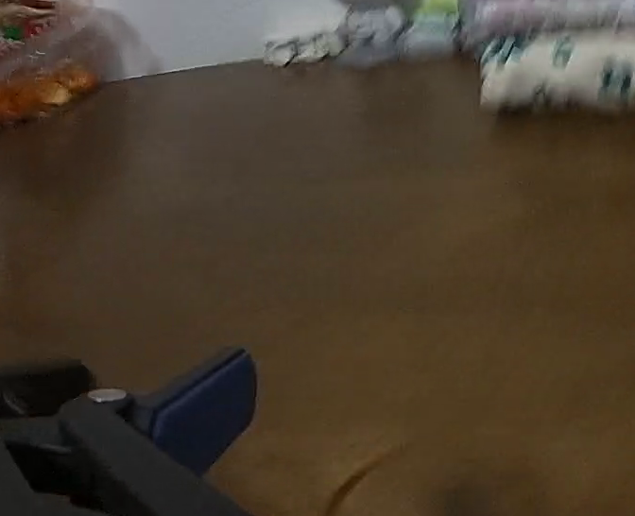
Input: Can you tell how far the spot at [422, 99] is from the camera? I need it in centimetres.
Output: 58.0
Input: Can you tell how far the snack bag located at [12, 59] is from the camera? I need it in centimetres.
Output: 86.3
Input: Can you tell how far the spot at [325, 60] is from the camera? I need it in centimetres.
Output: 75.4
